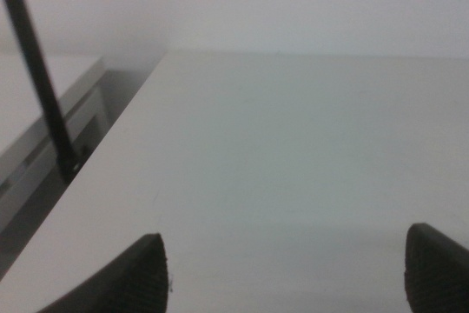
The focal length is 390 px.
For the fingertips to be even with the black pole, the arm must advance 31 cm.
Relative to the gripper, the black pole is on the left.
